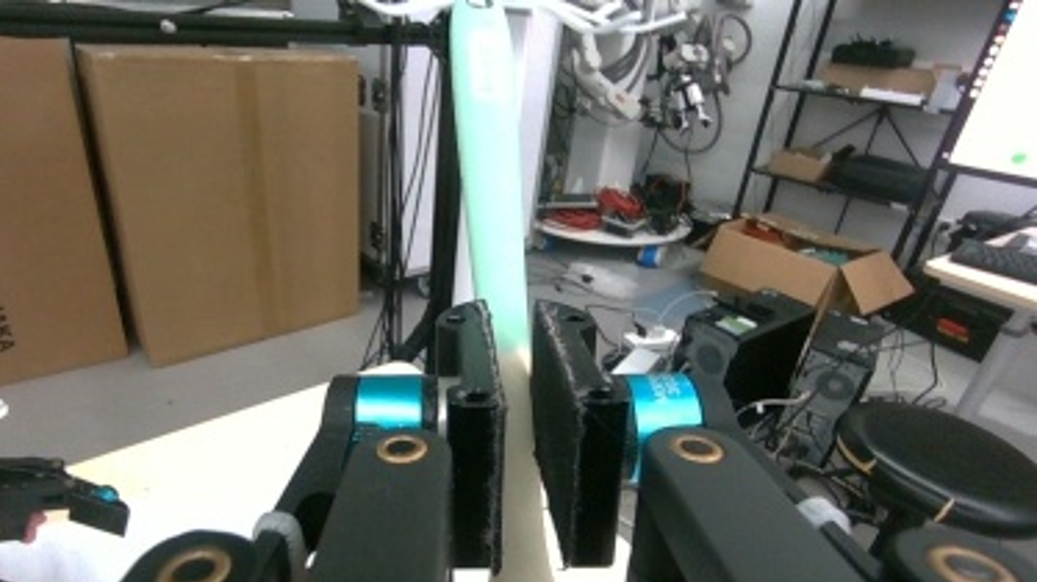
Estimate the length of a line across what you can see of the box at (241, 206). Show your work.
Real span ≈ 76.4 cm
Endpoints: (112, 206), (356, 206)
Apparent span = 356 − 112 = 244 px
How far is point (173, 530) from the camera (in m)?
0.52
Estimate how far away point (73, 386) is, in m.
1.78
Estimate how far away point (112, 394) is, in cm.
175.6
